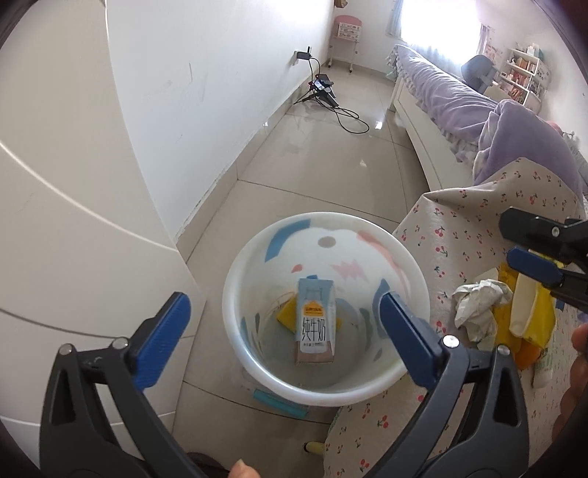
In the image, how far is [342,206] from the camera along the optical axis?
68.9 centimetres

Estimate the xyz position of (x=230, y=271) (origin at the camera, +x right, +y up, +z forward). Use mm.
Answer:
(-48, -36, 197)

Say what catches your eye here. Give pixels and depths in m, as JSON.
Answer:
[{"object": "yellow sponge", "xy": [286, 314], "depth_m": 0.322}, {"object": "milk carton", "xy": [315, 320], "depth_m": 0.274}, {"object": "cherry-print cloth", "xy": [460, 228], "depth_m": 0.230}, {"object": "white bin", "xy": [235, 287], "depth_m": 0.188}]

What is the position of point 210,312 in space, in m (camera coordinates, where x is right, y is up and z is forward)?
(-0.161, -0.177, 0.452)

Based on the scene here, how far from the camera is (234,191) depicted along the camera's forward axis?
68.2cm

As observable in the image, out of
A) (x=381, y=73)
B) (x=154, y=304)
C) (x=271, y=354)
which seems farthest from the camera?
(x=381, y=73)

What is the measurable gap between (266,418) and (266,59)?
997 millimetres

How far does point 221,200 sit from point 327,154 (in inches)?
18.91

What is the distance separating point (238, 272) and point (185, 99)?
0.351 m

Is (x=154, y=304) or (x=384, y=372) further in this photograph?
(x=154, y=304)

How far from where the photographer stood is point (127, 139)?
0.153 meters

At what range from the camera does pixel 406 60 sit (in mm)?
882

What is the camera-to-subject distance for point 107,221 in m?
0.152

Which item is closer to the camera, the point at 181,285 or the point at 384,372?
the point at 384,372

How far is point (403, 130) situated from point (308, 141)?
0.704 m

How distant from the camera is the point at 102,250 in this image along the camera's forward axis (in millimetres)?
149

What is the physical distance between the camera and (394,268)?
21.9cm

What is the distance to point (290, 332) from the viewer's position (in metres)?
0.322
